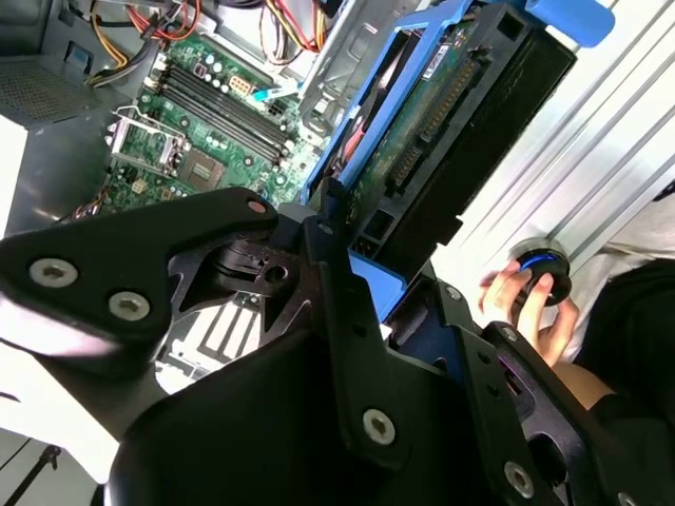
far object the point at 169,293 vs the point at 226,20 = the point at 226,20
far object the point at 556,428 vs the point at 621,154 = the point at 621,154
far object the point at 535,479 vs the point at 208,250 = the point at 208,250
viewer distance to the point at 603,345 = 70.2 centimetres
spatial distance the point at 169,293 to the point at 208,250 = 2.2 centimetres
